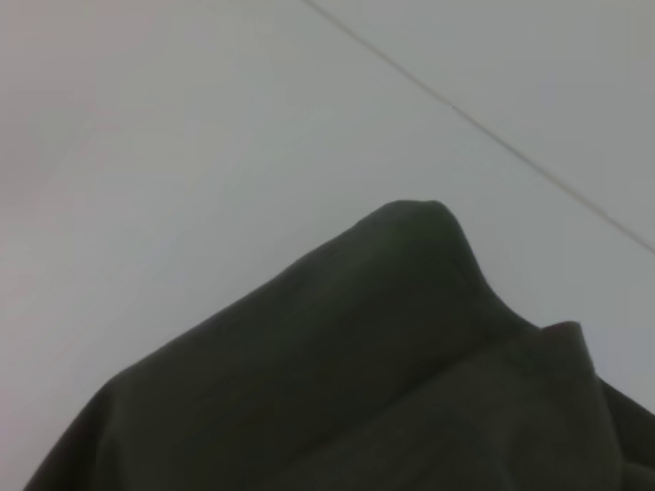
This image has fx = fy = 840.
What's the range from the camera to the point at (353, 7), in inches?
About 19 inches
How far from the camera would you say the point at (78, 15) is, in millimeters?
About 441 millimeters
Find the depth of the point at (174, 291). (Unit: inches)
About 13 inches
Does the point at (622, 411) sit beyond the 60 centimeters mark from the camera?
No
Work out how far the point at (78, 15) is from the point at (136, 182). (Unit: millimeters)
About 129 millimeters
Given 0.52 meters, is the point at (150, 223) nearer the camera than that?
Yes
